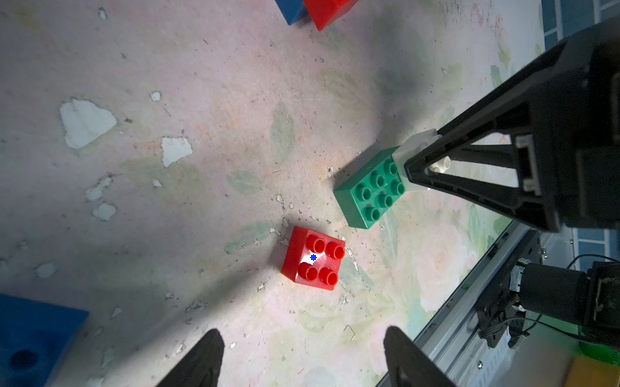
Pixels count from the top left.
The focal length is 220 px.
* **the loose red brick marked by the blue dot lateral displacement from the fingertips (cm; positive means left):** -0.6
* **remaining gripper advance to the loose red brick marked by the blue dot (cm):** 4.2
